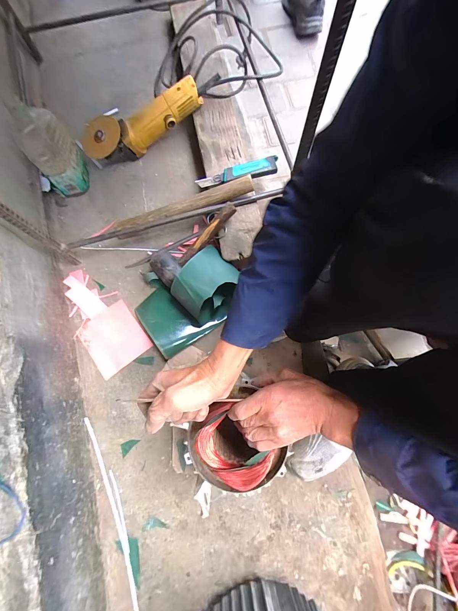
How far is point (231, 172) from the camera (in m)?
0.560
